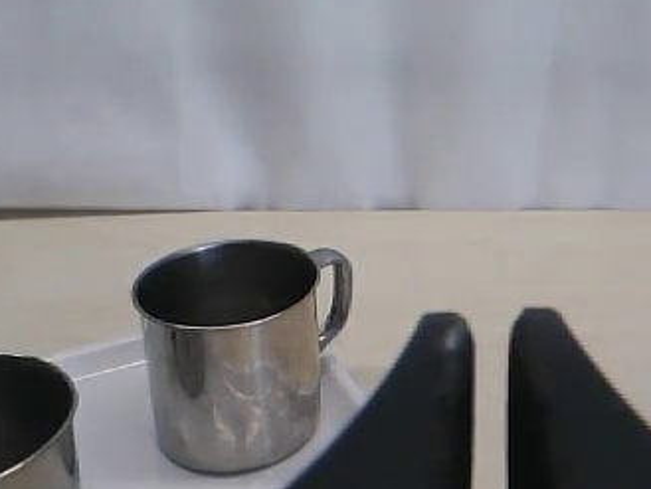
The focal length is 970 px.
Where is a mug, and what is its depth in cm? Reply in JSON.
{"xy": [234, 345], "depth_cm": 41.6}
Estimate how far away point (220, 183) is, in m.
0.71
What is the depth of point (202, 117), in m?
0.69
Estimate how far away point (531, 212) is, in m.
0.74
